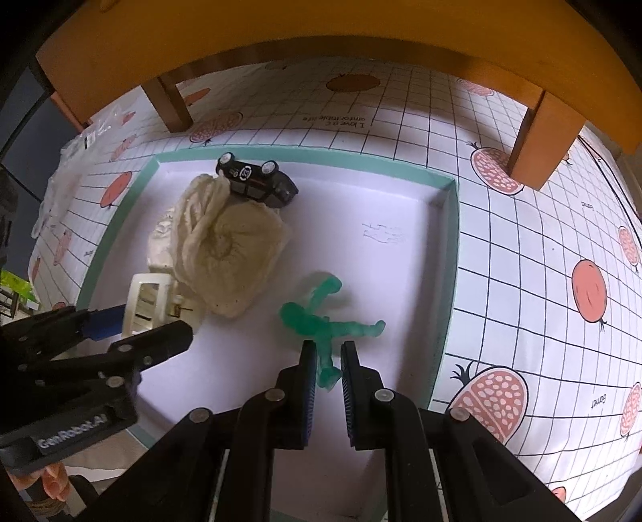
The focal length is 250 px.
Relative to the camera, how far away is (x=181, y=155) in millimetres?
195

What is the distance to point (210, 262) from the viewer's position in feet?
0.451

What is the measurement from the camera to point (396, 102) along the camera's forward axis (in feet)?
0.727

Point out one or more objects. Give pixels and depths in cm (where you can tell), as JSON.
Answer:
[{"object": "black toy car", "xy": [257, 179], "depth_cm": 15.3}, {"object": "cream lace scrunchie", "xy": [228, 249]}, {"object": "cream hair clip", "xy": [148, 301], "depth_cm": 12.7}]

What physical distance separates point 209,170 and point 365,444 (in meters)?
0.245

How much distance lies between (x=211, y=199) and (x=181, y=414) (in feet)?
0.490

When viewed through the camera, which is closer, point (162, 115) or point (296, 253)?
point (296, 253)

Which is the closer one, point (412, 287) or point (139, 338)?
point (139, 338)

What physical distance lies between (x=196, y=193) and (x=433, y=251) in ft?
0.528

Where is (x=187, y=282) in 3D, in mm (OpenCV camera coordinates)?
(-83, 1, 131)

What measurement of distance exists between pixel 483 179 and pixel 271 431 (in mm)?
236

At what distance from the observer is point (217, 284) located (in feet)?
0.450

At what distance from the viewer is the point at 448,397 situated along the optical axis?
4.83 inches

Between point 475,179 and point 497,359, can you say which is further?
point 475,179

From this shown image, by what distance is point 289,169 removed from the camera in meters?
0.181

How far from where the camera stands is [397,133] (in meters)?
0.200

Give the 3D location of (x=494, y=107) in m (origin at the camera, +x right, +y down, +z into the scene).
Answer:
(0.236, -0.242, 0.215)

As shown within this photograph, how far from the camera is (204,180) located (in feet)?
0.463
